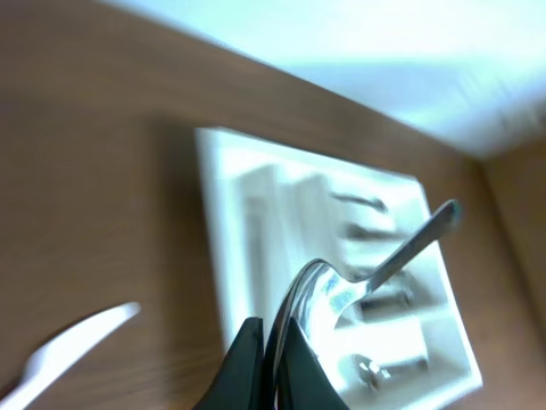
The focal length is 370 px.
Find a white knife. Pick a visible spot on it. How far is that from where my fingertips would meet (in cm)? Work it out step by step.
Where the fingertips would meet: at (270, 336), depth ≈ 9.5 cm
White knife: at (54, 358), depth ≈ 26.1 cm
Ahead = object depth - fingertip depth = 26.1 - 9.5 = 16.6 cm
Right of the fingertips ≈ -15.7 cm
Down from the fingertips ≈ 7.5 cm
Total distance = √(ahead² + right² + down²) = √(16.6² + (-15.7)² + 7.5²) = 24.0 cm
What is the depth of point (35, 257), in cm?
27.8
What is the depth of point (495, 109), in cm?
84.0
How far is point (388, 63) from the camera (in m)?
0.623
